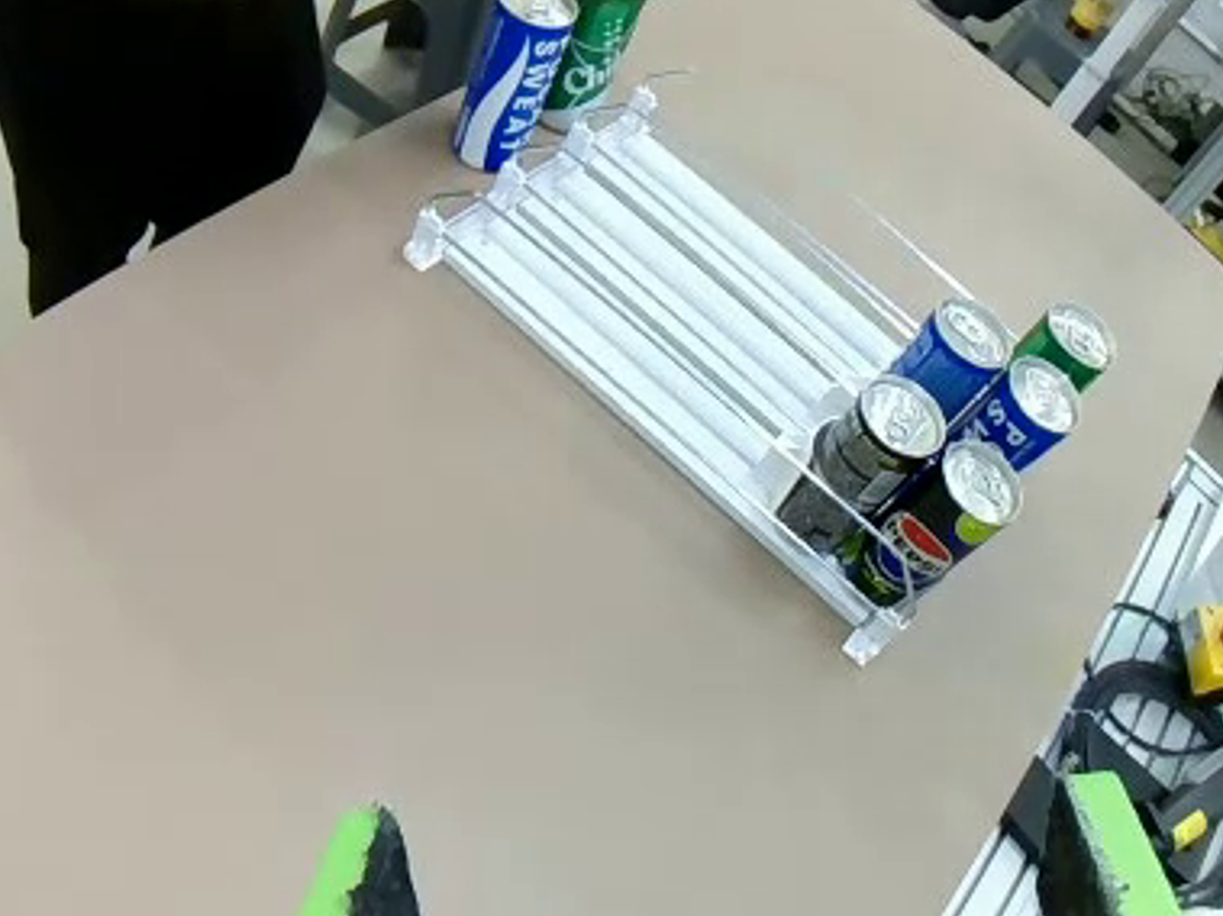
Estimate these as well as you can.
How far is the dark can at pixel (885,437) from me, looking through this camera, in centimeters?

60.2

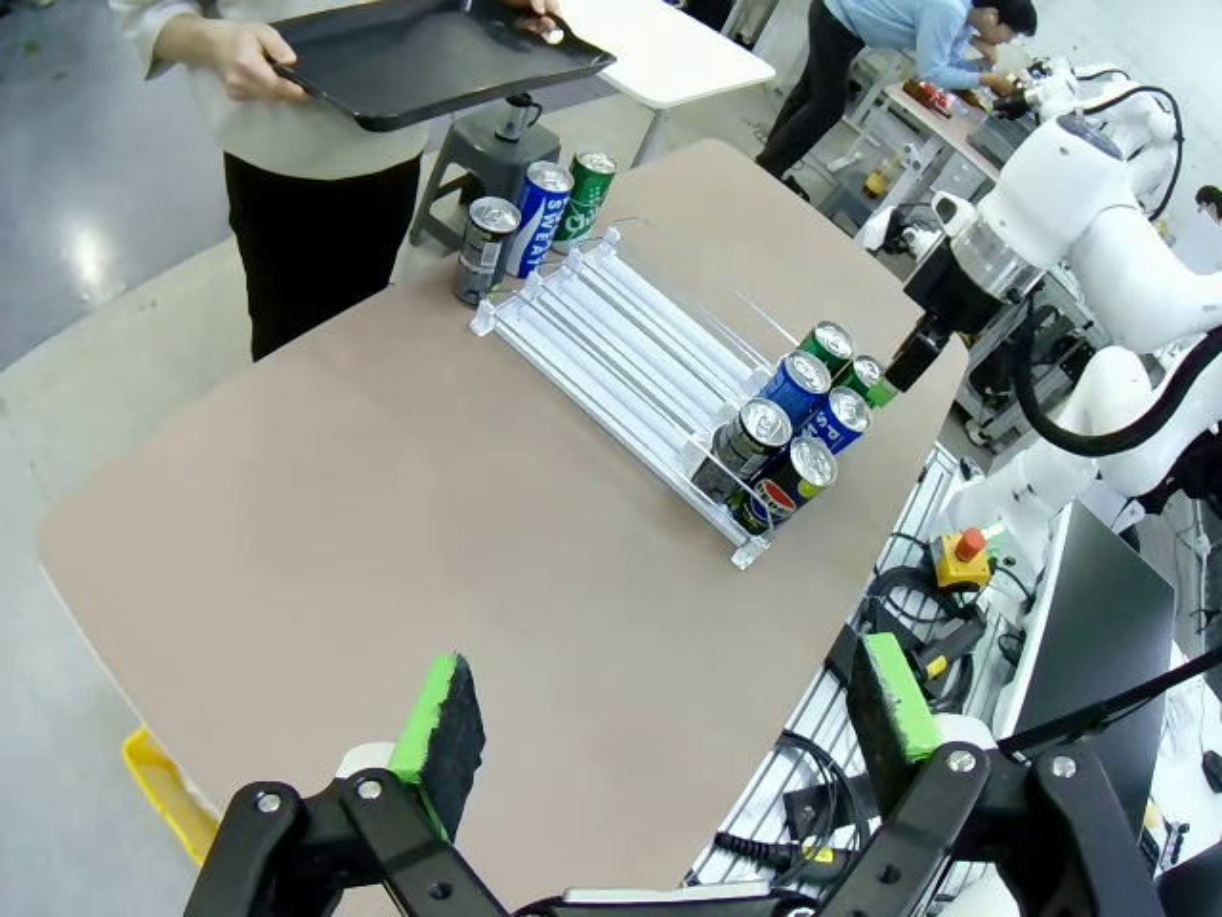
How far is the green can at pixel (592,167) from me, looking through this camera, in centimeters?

72.6

